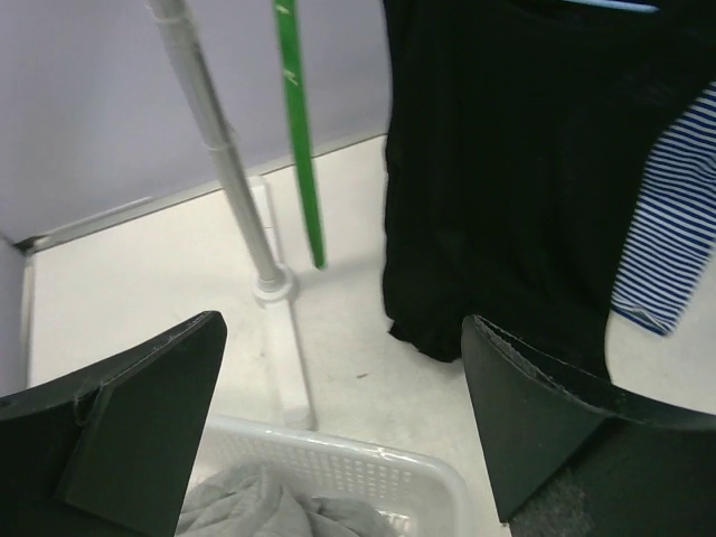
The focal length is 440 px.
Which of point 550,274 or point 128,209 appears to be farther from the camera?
point 128,209

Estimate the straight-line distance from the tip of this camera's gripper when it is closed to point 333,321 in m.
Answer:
0.397

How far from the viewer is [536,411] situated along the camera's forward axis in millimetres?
88

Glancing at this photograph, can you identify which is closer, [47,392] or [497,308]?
[47,392]

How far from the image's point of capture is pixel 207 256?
614 millimetres

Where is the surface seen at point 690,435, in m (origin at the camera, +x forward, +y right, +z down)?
(0.047, 0.036, 0.018)

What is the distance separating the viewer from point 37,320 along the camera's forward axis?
591 millimetres

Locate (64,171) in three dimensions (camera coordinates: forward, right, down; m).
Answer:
(0.613, -0.410, -0.143)

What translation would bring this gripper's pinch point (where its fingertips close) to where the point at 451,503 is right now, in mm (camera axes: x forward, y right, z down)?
(191, 80, 163)

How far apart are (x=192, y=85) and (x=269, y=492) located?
330mm

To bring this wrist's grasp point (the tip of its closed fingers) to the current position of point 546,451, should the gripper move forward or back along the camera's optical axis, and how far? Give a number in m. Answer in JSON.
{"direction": "back", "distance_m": 0.067}

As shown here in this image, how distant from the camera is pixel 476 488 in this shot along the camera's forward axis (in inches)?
17.07

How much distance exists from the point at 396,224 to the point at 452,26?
0.654 feet

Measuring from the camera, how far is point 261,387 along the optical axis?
1.675 ft

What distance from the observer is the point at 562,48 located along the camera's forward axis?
29.8 centimetres

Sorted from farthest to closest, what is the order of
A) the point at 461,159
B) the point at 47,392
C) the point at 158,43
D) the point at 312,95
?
the point at 312,95, the point at 158,43, the point at 461,159, the point at 47,392

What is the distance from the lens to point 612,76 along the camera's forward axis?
11.42 inches

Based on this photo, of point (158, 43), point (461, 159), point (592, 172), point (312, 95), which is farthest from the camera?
point (312, 95)

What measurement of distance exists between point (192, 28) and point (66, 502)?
0.286 metres

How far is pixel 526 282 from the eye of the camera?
0.476m

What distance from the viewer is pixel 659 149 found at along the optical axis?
0.497 metres

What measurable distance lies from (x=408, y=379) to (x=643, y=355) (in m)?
0.261

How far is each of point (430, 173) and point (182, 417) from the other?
0.347 m

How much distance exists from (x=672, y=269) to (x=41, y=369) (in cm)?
79.3

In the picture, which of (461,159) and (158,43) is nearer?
(461,159)

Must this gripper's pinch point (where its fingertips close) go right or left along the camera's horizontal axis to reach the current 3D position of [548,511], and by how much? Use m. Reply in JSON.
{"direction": "right", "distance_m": 0.041}

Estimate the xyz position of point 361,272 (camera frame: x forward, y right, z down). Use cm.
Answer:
(57.5, 0.8, -0.1)
